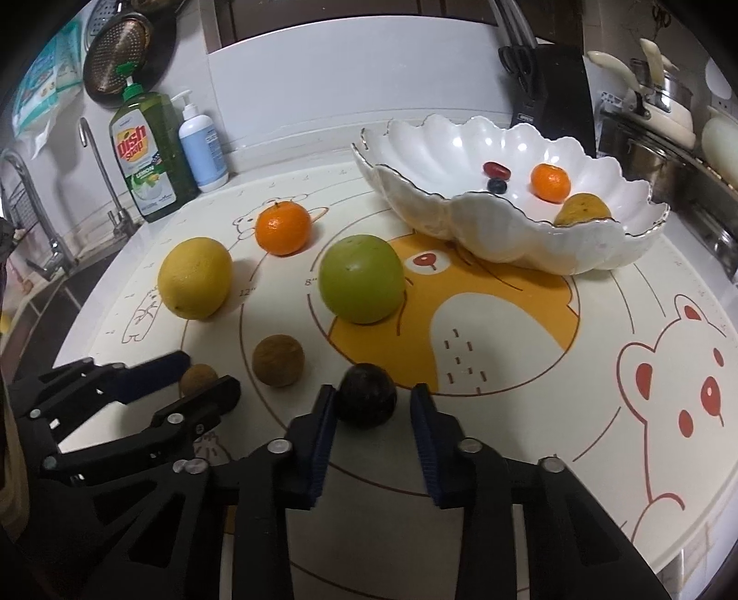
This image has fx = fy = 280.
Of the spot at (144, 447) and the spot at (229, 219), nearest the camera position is the spot at (144, 447).
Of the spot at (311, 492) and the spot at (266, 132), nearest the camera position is the spot at (311, 492).
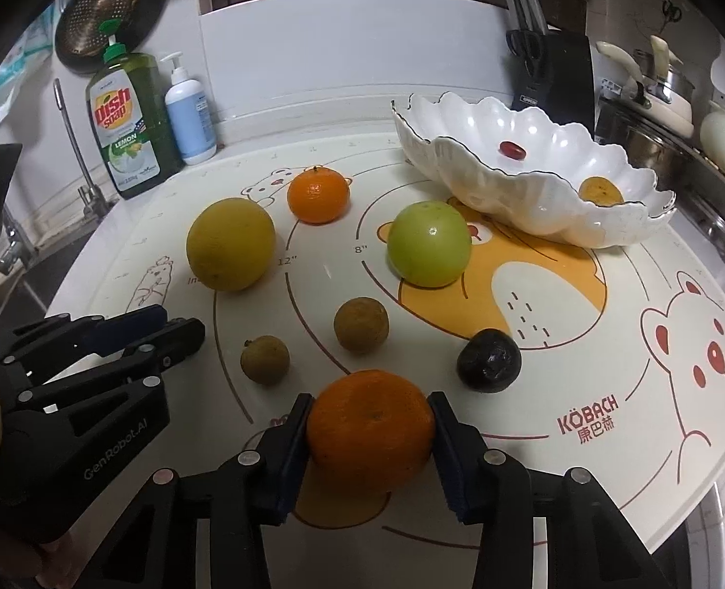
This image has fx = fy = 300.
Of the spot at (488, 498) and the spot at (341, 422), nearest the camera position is the spot at (488, 498).
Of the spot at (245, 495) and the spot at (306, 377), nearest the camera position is the spot at (245, 495).
